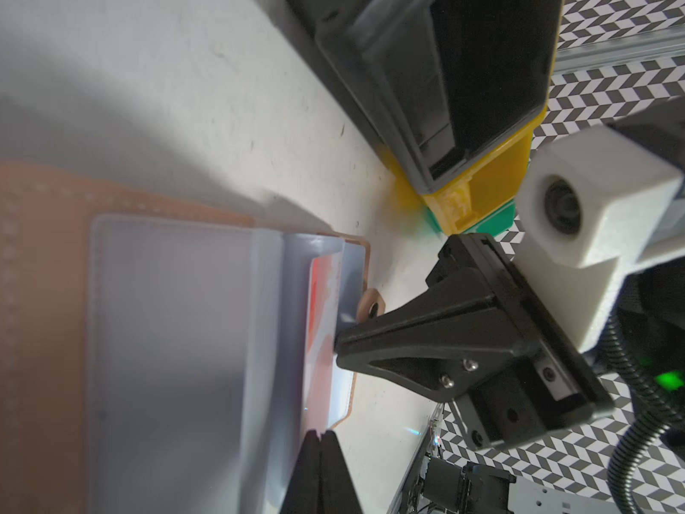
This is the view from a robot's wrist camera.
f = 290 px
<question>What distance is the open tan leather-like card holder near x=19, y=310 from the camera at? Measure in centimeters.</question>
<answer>approx. 4.9 centimetres</answer>
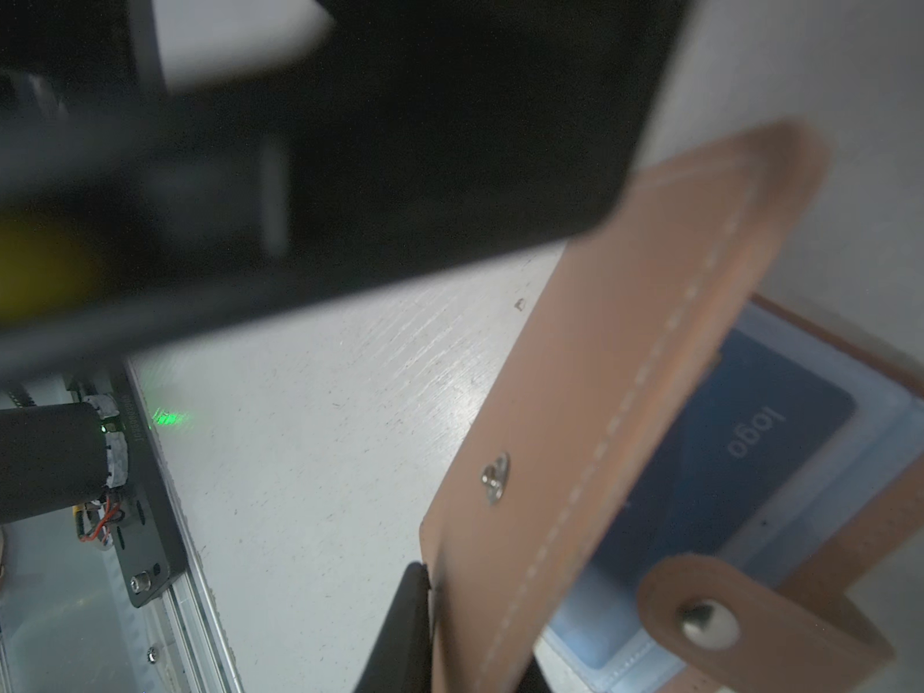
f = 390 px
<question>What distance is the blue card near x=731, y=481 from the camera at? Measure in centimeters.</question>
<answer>approx. 9.3 centimetres</answer>
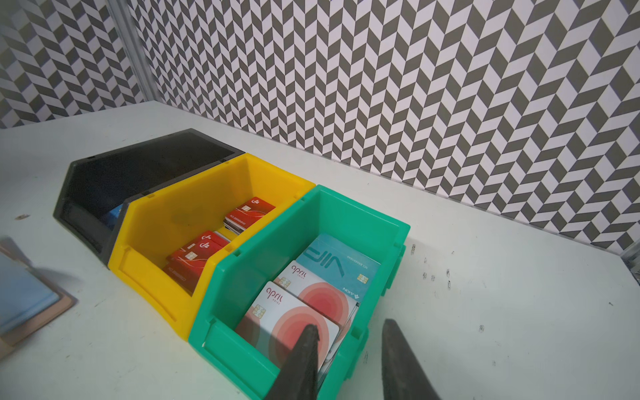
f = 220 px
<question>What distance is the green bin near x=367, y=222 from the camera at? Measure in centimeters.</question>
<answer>approx. 26.4 centimetres</answer>
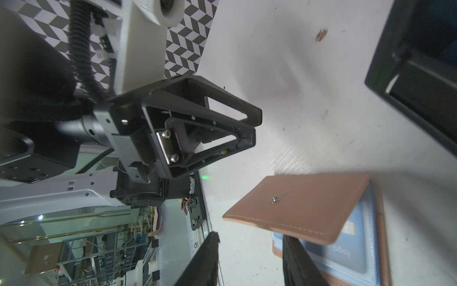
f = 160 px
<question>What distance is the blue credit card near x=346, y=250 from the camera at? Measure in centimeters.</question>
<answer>approx. 12.3 centimetres</answer>
